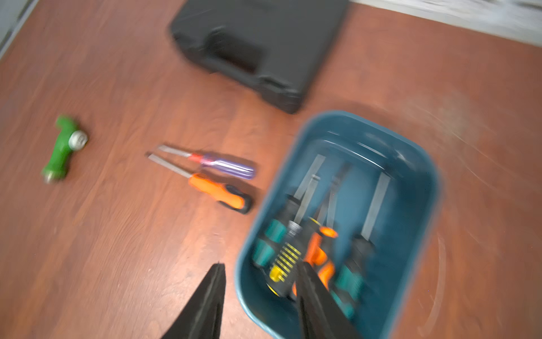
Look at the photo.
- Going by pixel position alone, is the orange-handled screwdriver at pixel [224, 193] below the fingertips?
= no
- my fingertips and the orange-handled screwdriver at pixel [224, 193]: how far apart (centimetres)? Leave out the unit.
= 18
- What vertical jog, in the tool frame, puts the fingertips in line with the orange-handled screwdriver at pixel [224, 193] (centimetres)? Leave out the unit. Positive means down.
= +6
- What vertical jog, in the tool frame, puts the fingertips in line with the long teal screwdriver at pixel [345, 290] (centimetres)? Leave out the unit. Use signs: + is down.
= +13
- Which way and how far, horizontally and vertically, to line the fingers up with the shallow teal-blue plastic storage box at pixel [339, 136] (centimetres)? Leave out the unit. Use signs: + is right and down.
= (+11, +0)
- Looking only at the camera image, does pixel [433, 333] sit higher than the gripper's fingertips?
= no
